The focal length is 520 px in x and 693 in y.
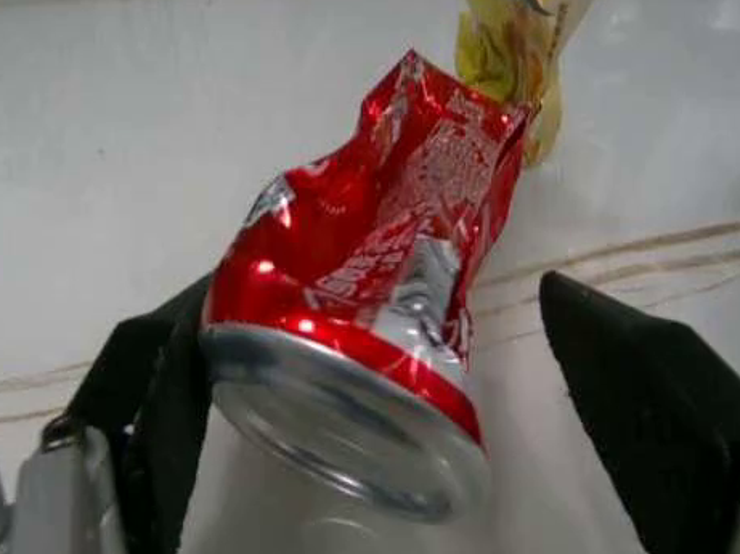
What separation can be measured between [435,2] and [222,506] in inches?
12.84

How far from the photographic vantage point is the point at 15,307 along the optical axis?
0.550ft

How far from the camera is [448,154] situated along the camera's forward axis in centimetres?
14.6

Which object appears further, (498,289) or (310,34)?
(310,34)

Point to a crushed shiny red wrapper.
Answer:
(370, 309)

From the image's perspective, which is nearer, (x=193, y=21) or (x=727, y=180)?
(x=727, y=180)

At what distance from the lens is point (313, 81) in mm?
289

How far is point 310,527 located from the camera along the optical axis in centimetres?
11.9

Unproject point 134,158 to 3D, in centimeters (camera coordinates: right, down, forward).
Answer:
(-11.0, -4.1, 23.4)

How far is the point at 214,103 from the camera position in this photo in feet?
0.891

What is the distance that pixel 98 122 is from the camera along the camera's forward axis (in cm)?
26.0

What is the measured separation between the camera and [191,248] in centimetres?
18.9

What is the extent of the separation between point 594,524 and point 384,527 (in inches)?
1.90

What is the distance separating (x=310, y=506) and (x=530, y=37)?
138 millimetres

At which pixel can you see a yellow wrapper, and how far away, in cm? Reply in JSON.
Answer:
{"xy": [517, 39], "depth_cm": 19.3}

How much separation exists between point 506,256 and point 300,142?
0.106 metres

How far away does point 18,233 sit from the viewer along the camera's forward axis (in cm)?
19.6

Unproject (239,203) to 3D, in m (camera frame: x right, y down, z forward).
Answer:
(-0.053, -0.022, 0.209)

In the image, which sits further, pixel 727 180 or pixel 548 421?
pixel 727 180
